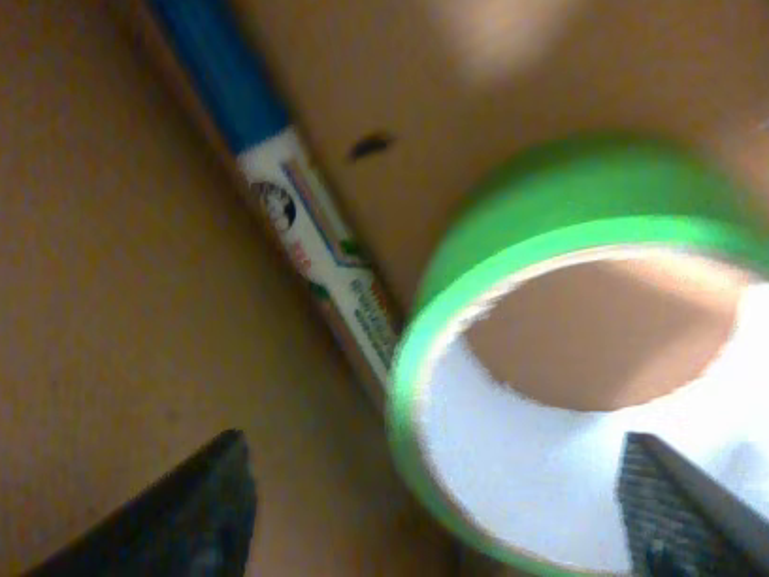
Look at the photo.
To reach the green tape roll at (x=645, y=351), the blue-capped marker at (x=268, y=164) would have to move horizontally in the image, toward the right.
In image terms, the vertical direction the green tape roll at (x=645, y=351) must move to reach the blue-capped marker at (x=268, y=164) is up.
